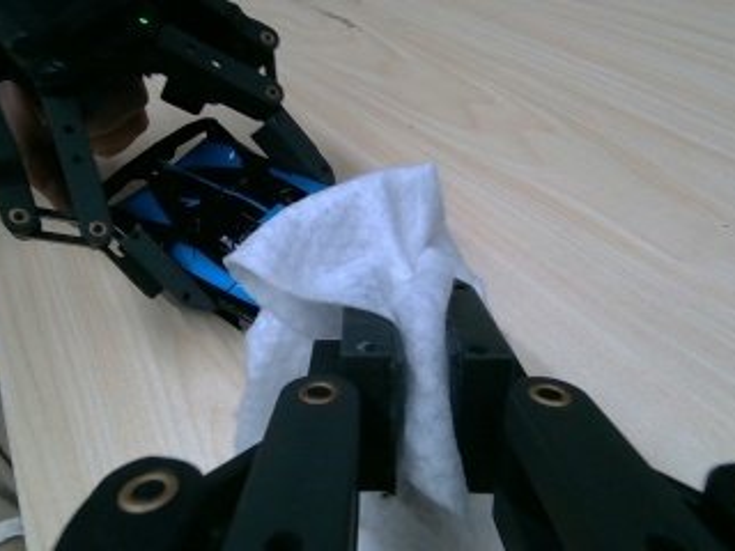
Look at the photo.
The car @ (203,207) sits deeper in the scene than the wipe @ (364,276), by 10.5 cm.
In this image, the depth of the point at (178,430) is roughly 16.7 cm.
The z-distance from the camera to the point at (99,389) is 18.2 cm.
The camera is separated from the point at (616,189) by 20.4 cm.
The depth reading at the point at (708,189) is 19.6 cm.
